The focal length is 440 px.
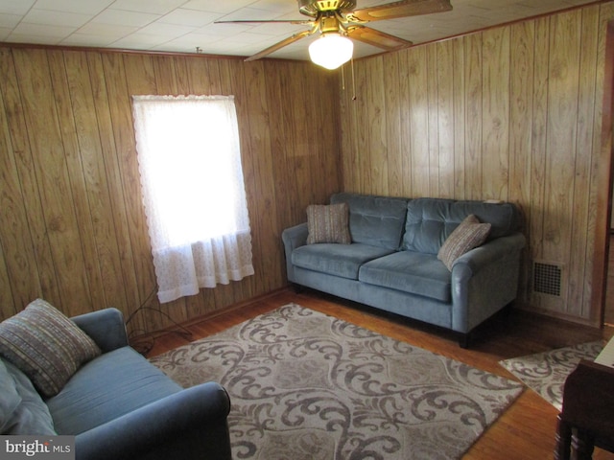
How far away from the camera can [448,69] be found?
3.95 metres

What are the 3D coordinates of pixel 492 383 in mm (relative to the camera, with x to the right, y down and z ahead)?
(1149, 953, 2732)

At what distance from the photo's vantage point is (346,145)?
16.5ft

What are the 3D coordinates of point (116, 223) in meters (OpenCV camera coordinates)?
(-1.53, -0.05, 3.55)

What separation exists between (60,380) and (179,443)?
0.94m

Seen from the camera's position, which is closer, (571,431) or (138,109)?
(571,431)

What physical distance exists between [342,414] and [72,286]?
2253 millimetres

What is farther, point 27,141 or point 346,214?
point 346,214

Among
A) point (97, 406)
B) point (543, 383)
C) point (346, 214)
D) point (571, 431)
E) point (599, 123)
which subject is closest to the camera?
point (571, 431)

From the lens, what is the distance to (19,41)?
293 cm

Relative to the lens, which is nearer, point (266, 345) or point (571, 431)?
point (571, 431)

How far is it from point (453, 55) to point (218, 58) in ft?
6.86

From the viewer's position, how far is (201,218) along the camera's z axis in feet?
13.0

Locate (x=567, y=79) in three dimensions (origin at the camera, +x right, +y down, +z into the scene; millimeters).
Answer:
(1948, -1130, 3303)

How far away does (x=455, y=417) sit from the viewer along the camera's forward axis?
2449 millimetres

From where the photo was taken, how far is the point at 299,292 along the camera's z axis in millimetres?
4637

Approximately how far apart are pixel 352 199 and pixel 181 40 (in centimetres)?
228

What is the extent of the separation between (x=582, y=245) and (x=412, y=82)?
6.83 feet

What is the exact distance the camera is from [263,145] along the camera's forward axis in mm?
4414

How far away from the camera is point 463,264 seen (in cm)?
310

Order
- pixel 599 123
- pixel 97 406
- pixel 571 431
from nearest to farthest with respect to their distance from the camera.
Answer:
pixel 571 431 < pixel 97 406 < pixel 599 123

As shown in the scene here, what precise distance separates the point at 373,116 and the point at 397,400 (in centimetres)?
301

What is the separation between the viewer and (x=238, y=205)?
4.22m
